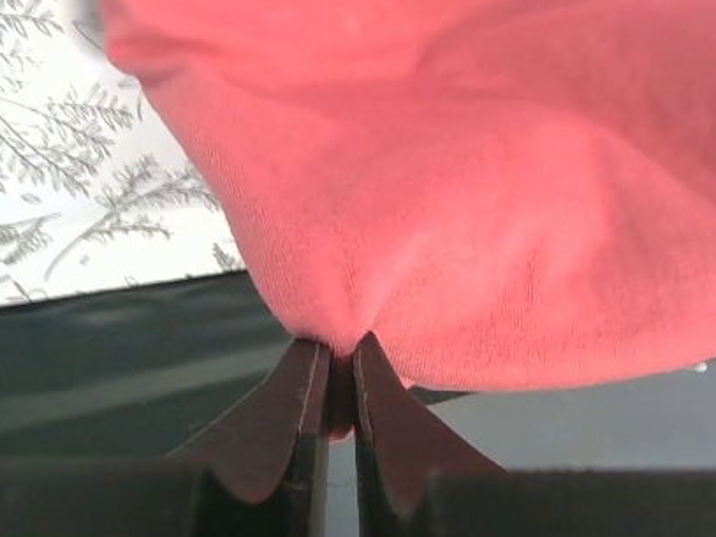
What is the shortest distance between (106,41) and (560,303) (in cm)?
15.0

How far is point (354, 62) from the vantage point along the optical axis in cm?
21.4

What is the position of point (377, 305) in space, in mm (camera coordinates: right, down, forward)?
(4, 7, 137)

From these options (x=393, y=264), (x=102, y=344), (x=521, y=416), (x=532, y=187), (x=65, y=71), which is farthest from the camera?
(x=521, y=416)

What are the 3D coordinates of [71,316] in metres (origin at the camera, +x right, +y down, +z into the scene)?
(-0.118, 0.020, 0.281)

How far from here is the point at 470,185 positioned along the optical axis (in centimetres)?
15.6

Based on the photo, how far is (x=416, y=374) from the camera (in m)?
0.146

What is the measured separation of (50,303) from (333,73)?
0.151 metres

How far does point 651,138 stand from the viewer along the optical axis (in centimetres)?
19.0

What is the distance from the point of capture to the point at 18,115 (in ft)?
0.744

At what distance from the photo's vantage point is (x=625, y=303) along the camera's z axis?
0.154m

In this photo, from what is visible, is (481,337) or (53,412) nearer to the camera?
(481,337)

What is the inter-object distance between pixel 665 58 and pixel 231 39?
0.128 metres

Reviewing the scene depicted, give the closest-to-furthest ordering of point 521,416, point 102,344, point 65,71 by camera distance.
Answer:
point 65,71, point 102,344, point 521,416

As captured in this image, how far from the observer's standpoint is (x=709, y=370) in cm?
56.4

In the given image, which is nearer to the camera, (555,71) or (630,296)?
(630,296)

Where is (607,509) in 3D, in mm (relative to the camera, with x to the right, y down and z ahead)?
(12, 11, 33)

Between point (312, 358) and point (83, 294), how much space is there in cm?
18.7

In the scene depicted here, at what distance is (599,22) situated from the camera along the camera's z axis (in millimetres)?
210

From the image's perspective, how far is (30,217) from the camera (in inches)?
9.83

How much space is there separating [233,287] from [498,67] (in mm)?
157

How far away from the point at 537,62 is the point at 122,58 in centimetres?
12.5

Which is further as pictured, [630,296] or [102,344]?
[102,344]
